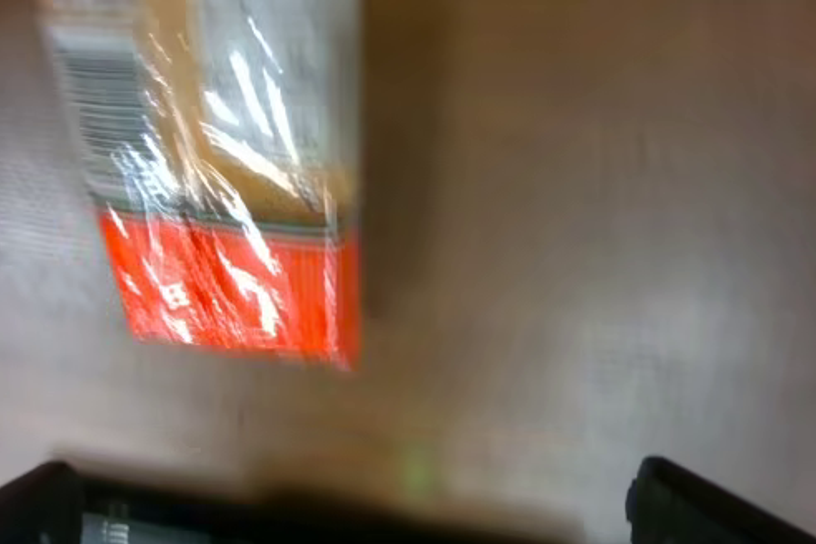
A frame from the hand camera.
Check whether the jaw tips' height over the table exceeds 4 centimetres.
yes
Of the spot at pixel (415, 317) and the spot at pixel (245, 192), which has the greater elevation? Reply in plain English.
The spot at pixel (245, 192) is higher.
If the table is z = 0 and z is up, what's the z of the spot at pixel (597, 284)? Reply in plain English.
Its height is 0.0 centimetres.
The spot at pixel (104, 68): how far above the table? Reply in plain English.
Its height is 2.8 centimetres.
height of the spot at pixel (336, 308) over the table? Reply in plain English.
Its height is 3.4 centimetres.
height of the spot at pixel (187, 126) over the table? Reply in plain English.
Its height is 3.3 centimetres.
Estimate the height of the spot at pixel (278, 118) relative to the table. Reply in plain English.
It's 3.4 centimetres up.
